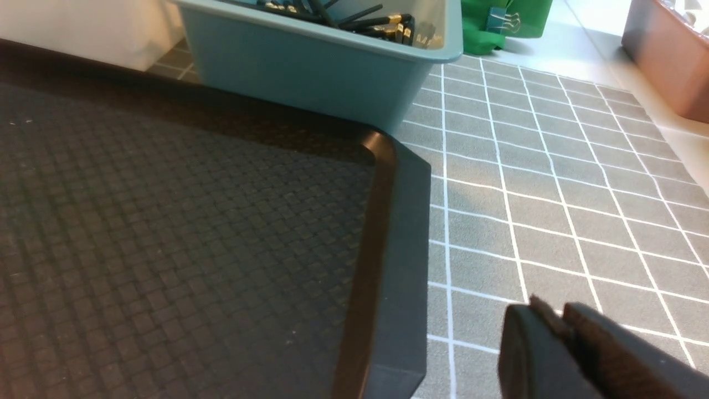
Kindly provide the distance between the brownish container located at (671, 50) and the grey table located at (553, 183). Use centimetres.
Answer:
33.3 cm
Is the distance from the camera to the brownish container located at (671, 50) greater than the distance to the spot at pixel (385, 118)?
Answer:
Yes
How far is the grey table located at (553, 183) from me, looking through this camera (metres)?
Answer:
0.433 m
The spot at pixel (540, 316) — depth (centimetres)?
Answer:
10.2 cm
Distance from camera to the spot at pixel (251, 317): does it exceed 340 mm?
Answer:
No
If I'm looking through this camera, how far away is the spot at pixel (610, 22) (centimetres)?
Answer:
89.8 cm
